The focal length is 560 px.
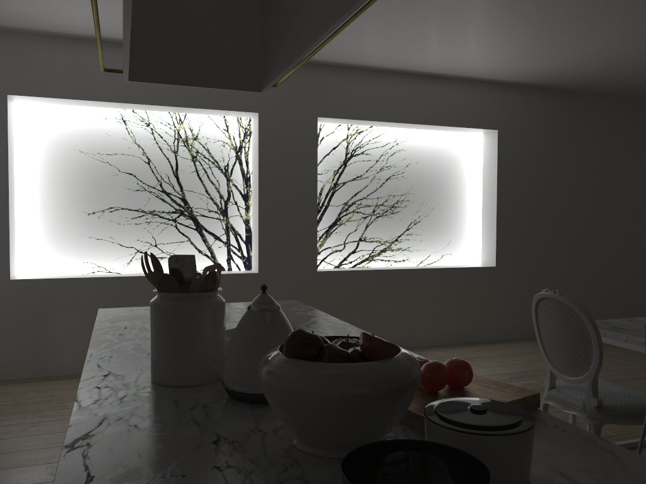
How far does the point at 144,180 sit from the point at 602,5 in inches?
135

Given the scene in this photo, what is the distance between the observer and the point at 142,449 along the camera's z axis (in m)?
0.90

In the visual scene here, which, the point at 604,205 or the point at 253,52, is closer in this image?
the point at 253,52

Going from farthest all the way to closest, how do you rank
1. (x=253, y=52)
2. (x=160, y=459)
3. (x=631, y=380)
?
1. (x=631, y=380)
2. (x=253, y=52)
3. (x=160, y=459)

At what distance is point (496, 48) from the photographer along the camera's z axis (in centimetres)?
410

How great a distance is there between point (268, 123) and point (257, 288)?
4.29 feet

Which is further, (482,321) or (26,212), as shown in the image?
(482,321)

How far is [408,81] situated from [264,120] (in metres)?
1.34

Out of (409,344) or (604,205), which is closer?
(409,344)

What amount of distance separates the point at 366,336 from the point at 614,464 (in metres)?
0.42

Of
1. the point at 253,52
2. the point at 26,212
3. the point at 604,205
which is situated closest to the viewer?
the point at 253,52

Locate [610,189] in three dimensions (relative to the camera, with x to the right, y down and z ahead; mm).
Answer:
(2895, -530, 5624)

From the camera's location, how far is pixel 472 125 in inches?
199

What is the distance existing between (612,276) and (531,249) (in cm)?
106

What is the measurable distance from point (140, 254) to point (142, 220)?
0.28 m

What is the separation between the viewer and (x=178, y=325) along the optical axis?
4.07ft

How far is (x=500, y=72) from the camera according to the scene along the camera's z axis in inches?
188

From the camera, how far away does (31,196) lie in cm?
423

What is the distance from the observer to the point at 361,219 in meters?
5.16

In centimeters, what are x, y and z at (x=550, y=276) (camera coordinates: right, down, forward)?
(220, 33, 541)

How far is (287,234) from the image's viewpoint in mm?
4499

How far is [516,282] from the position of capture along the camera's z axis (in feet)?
17.3

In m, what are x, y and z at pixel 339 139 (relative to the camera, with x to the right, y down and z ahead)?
(0.15, -0.93, 5.06)
